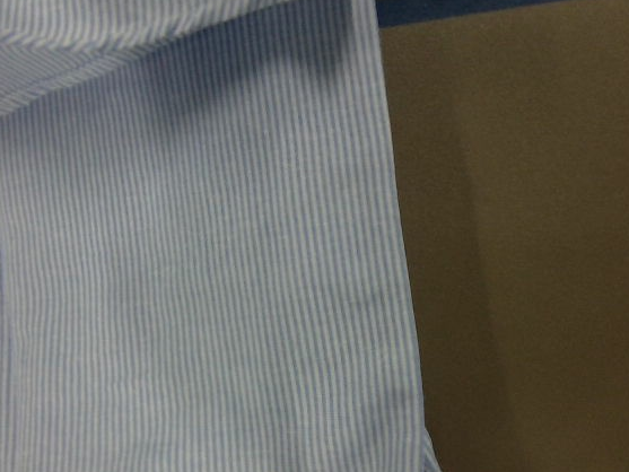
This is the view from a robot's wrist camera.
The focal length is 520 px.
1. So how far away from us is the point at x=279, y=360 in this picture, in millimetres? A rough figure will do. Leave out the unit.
180
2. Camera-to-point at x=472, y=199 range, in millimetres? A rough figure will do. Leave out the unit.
175
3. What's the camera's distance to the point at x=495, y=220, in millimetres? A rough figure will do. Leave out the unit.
174
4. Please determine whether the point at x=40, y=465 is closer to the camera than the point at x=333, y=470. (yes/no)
no
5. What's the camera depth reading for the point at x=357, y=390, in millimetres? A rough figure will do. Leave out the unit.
173
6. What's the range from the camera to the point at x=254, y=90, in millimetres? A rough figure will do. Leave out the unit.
178
